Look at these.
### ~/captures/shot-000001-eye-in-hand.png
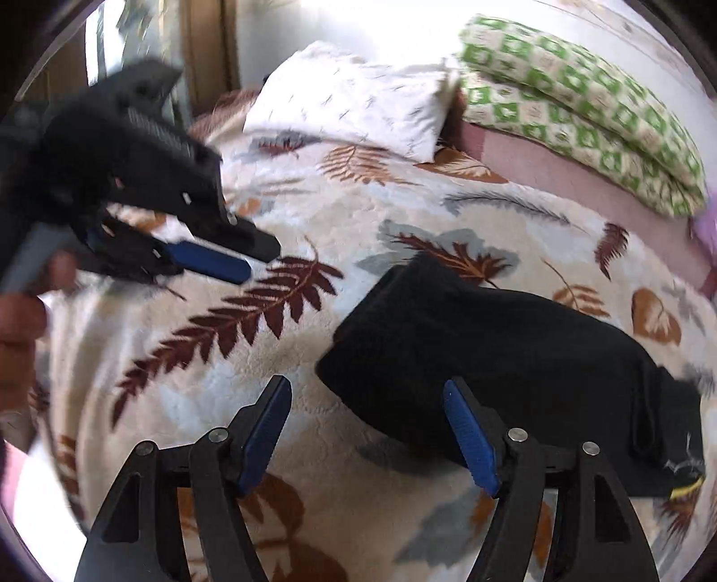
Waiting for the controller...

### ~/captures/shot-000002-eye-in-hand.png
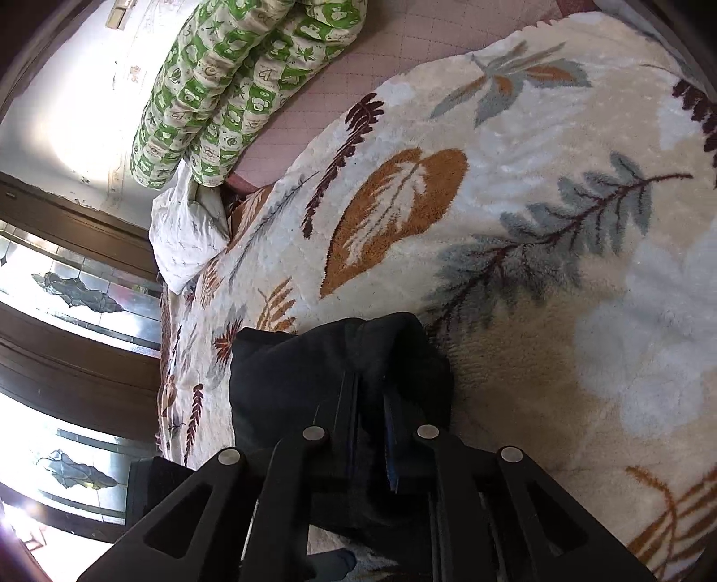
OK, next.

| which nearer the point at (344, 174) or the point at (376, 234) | The point at (376, 234). |
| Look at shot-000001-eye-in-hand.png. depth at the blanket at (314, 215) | 11 inches. |
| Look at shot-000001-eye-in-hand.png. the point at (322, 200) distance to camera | 12 inches. |
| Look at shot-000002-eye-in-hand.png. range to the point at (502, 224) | 6 inches. |
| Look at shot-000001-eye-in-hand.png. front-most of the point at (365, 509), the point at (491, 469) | The point at (491, 469). |
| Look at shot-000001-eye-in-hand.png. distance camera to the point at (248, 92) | 20 inches. |
